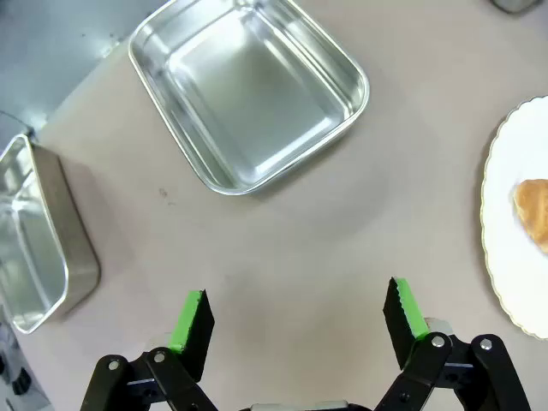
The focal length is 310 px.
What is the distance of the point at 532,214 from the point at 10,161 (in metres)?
0.50

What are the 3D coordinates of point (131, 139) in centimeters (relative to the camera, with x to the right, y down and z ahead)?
(-13.6, -6.8, 26.9)

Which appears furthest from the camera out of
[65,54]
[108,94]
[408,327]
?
[65,54]

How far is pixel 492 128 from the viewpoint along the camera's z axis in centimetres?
21.4

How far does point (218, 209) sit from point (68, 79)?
1.81 metres

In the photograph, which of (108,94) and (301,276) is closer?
(301,276)

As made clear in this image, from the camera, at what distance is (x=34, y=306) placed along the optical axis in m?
0.26

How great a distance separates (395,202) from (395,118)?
6.8 cm

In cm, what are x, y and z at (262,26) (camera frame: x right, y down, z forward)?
(-1.1, -16.9, 25.1)

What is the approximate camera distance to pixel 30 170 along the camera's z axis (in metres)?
0.28

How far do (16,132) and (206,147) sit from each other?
6.753ft

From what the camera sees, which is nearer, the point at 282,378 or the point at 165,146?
the point at 282,378

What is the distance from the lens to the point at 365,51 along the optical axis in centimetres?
23.9

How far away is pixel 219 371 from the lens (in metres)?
0.24

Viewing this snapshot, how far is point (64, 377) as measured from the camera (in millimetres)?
270

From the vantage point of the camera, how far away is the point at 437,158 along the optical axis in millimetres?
222

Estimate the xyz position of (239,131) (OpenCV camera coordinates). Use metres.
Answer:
(-0.028, -0.064, 0.248)

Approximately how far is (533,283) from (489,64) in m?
0.20

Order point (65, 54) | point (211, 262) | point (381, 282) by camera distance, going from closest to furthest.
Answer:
point (381, 282)
point (211, 262)
point (65, 54)

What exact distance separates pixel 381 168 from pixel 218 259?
0.15 m

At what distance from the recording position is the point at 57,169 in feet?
0.89

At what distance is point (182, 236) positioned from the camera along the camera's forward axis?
0.25m

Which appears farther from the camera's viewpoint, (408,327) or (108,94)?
(108,94)
